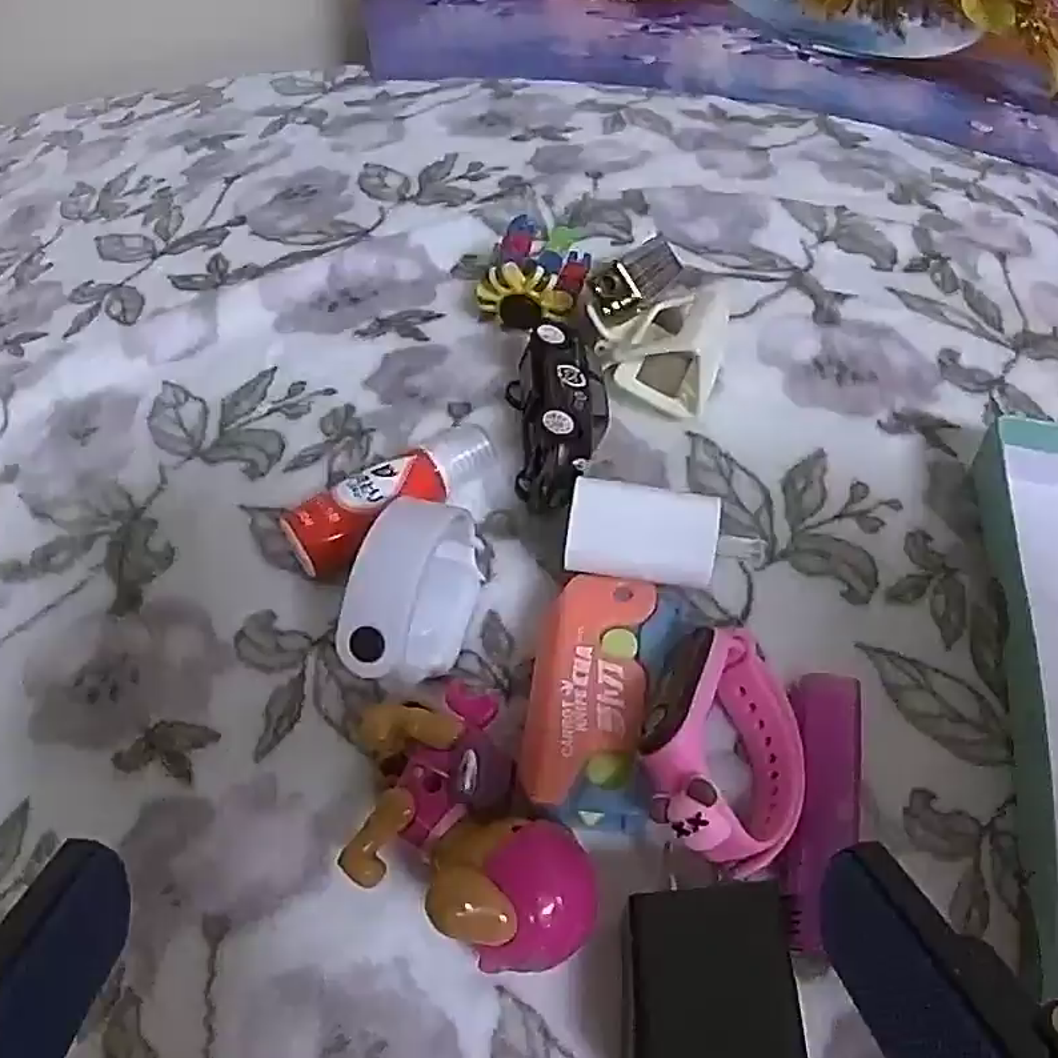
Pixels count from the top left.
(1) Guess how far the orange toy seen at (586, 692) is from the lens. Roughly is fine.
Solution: That's 21 centimeters.
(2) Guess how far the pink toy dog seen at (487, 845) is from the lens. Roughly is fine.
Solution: That's 18 centimeters.
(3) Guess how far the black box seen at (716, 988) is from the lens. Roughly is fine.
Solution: That's 17 centimeters.
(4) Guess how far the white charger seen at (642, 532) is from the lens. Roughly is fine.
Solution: That's 22 centimeters.
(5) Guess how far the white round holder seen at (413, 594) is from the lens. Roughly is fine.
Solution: That's 21 centimeters.
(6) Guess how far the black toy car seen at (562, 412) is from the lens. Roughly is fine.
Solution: That's 25 centimeters.
